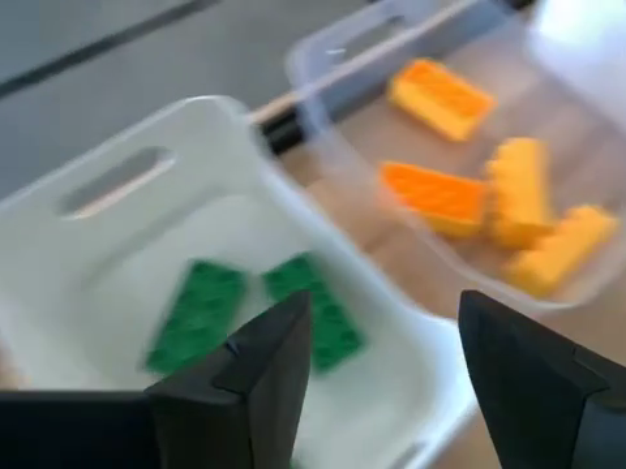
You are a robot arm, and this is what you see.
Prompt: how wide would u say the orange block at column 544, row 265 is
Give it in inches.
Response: 0.9 inches

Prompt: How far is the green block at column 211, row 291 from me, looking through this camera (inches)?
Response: 9.3 inches

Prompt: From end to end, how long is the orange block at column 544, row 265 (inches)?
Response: 2.7 inches

